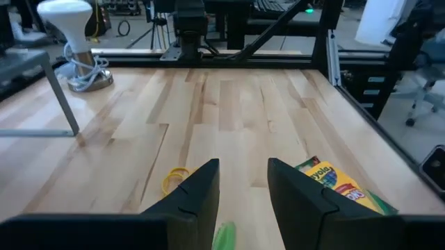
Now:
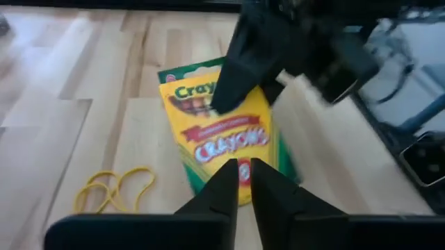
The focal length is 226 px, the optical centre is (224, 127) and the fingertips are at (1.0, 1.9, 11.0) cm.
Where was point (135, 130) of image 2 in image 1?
[200, 143]
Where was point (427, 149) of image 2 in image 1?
[440, 160]
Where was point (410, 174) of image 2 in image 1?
[431, 184]
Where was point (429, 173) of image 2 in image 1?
[444, 179]
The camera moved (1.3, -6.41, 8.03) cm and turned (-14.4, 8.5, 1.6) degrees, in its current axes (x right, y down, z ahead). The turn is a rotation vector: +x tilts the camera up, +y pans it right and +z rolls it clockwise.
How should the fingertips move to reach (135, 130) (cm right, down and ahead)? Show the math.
Match in image 1: (200, 143)
Lens distortion: small
With the camera's turn undone = (200, 143) rotated by (14.4, -8.5, -1.6) degrees = (164, 86)
Disparity in y = 86 - 130 = -44 px
Pixels from centre = 86 - 127 = -41 px
Depth = (focal length * move down - pixels from centre * move ahead) / disparity = (226 * (-6.41) - (-41) * 8.03) / (-44) = (-1448.66 - (-329.23)) / (-44) = -1119.43 / (-44) = 25.4 cm
Right of the camera = (x - centre x) * depth / focal length = (135 - 224) * 25.4 / 226 = -10.0 cm
Down from the camera = (y - centre y) * depth / focal length = (130 - 127) * 25.4 / 226 = 0.3 cm
Offset = (right, down, depth) - fingertips = (-10.0, 0.3, 25.4) - (1.0, 1.9, 11.0) = (-11.0, -1.6, 14.4) cm
Would the fingertips close on that exact spot? no
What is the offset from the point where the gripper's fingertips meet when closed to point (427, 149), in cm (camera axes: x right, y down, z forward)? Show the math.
Match in image 1: (440, 160)
Lens distortion: small
With the camera's turn undone = (440, 160) rotated by (14.4, -8.5, -1.6) degrees = (383, 97)
Disparity in y = 97 - 149 = -52 px
Pixels from centre = 97 - 127 = -30 px
Depth = (focal length * move down - pixels from centre * move ahead) / disparity = (226 * (-6.41) - (-30) * 8.03) / (-52) = (-1448.66 - (-240.9)) / (-52) = -1207.76 / (-52) = 23.2 cm
Right of the camera ~ 21.2 cm
Down from the camera ~ 2.3 cm
Offset = (right, down, depth) - fingertips = (21.2, 2.3, 23.2) - (1.0, 1.9, 11.0) = (20.2, 0.4, 12.2) cm
Would the fingertips close on that exact spot? no
